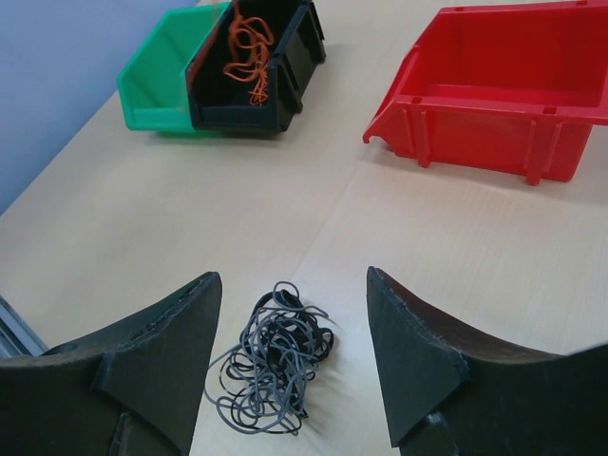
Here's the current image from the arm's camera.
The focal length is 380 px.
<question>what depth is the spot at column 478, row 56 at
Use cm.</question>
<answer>34.3 centimeters, roughly.</answer>
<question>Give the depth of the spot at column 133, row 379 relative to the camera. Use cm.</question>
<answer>The spot at column 133, row 379 sits about 7.4 centimeters away.</answer>
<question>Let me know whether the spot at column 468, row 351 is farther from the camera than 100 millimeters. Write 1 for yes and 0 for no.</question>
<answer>0</answer>
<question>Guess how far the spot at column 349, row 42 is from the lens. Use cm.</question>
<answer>Approximately 48.4 centimeters.</answer>
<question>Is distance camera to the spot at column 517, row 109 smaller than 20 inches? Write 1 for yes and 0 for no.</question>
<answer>1</answer>
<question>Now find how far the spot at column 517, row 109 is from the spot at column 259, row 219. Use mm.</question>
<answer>Just about 241 millimeters.</answer>
